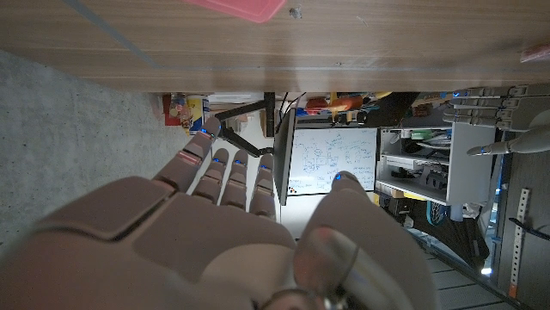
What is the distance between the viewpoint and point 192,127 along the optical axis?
96.4cm

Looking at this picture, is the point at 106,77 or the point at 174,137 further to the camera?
the point at 174,137

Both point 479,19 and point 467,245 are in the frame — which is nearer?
point 479,19

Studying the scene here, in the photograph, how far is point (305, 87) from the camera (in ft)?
2.159

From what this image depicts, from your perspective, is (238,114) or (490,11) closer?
(490,11)

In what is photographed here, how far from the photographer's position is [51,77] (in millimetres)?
420

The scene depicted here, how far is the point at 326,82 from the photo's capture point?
600 mm

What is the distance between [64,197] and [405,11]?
29.63 inches

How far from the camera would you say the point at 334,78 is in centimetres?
56.5

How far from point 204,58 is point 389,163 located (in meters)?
2.530

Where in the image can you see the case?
[241,9]

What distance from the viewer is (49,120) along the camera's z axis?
0.415 metres

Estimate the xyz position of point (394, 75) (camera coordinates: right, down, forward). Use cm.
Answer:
(36.0, -22.8, 55.8)

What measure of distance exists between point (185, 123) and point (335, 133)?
1.770m

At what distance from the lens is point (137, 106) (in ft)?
2.517

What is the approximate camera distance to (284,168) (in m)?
0.781

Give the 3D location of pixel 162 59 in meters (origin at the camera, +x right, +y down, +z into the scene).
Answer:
(-0.223, -0.190, 0.392)

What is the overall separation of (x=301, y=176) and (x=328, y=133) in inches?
22.63
